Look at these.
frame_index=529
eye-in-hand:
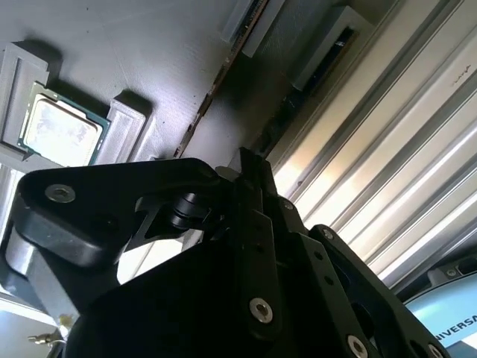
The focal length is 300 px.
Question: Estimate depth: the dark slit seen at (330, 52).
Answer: 126 millimeters

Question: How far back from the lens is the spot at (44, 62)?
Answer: 130 millimeters

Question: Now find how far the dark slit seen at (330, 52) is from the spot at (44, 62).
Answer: 126 millimeters

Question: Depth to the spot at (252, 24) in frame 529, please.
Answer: 126 millimeters

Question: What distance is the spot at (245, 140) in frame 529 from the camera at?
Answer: 157 millimeters

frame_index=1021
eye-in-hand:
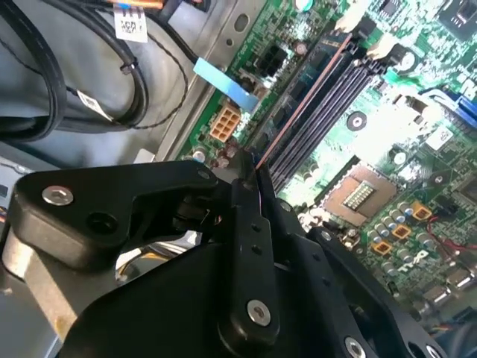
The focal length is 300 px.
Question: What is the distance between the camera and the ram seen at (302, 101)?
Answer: 159 millimeters

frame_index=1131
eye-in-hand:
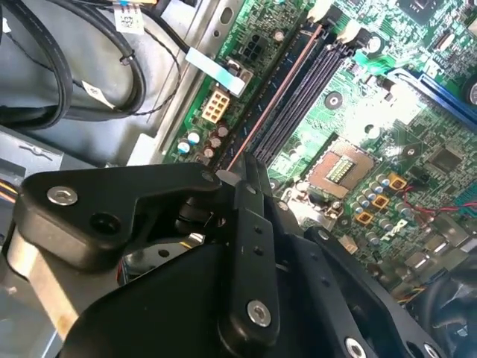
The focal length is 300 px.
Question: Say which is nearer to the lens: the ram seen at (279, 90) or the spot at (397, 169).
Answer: the ram seen at (279, 90)

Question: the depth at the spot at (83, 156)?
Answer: 221 millimeters

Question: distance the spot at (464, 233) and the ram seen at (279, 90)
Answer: 193 millimeters

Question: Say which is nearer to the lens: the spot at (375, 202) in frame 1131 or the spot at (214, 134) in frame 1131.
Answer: the spot at (214, 134) in frame 1131

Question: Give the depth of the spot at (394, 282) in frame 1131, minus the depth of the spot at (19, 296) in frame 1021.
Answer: 189 millimeters

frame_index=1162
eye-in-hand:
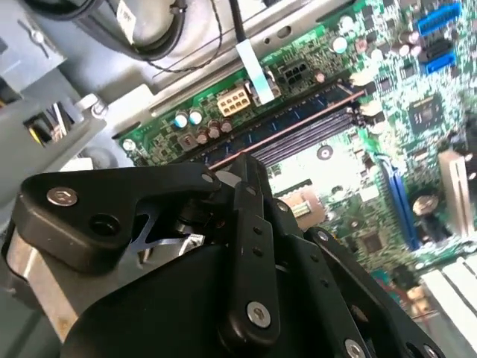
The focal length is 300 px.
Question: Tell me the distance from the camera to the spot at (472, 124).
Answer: 207 millimeters

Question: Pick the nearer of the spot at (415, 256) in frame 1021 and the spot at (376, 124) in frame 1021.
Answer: the spot at (376, 124) in frame 1021

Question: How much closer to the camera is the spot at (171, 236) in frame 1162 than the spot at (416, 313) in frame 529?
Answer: 92 millimeters

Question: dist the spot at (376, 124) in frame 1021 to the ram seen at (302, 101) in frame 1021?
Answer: 52 millimeters

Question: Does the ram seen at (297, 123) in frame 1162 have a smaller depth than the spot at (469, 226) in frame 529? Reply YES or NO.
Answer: YES

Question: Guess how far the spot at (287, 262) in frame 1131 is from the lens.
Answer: 91 millimeters

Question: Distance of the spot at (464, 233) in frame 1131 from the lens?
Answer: 229 millimeters

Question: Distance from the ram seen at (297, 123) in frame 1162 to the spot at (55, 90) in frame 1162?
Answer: 143 millimeters

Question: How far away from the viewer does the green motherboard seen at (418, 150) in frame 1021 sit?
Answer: 184 millimeters

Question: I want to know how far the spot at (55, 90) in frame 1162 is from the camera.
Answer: 172 millimeters

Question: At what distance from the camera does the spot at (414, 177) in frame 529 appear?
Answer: 180 millimeters

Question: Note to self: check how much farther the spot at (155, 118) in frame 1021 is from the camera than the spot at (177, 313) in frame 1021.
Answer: 122 millimeters

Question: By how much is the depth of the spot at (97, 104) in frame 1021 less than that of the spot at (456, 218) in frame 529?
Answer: 37 millimeters

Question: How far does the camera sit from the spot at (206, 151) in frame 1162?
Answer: 196 millimeters

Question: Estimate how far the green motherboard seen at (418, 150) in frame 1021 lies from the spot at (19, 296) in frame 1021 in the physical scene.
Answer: 207 millimeters

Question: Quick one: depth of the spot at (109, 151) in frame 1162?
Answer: 217 millimeters

